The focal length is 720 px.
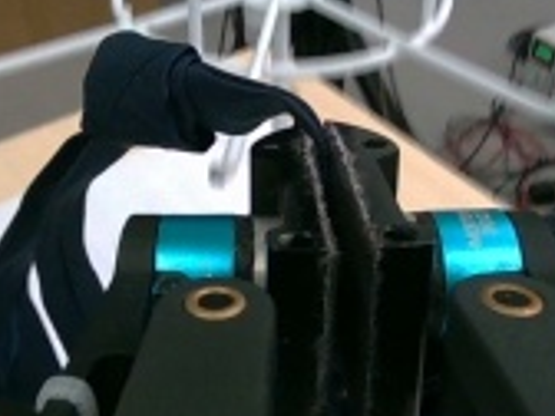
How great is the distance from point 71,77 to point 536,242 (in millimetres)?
1848

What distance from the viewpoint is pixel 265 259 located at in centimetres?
8.4

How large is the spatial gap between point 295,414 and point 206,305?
0.021 meters

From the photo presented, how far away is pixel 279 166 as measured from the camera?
9.5 cm

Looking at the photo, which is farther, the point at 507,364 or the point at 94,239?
the point at 94,239

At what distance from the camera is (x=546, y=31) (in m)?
1.618

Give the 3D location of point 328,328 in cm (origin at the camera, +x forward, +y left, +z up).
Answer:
(8.2, -0.6, -1.3)

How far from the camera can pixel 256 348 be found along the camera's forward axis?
0.064 meters

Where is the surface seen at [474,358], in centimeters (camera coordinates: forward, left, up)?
(6.6, -1.7, -1.3)

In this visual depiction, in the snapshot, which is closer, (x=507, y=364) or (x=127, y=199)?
(x=507, y=364)

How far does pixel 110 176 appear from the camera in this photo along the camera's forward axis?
46.9 centimetres

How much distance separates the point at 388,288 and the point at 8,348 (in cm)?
7.2

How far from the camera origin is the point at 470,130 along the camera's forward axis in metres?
1.627

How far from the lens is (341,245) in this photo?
0.280ft

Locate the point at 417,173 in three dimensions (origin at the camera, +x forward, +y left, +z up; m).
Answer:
(0.495, -0.095, 0.024)

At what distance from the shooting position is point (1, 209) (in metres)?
0.445

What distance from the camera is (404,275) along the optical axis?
0.078 metres

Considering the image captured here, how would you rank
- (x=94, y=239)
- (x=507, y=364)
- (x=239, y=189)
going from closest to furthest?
(x=507, y=364)
(x=94, y=239)
(x=239, y=189)

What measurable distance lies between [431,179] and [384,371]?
42.3 centimetres

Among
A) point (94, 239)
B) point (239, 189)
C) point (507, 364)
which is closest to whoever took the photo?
point (507, 364)

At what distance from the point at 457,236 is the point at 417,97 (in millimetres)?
1707
